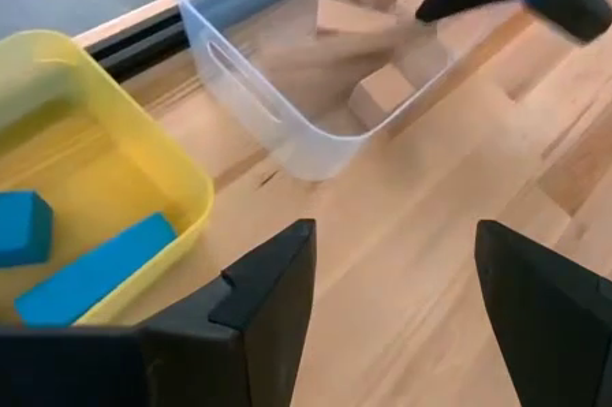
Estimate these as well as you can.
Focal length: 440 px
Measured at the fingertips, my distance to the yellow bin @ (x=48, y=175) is 22.7 cm.
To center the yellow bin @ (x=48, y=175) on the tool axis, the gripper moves 18.4 cm to the left and 3.3 cm down.
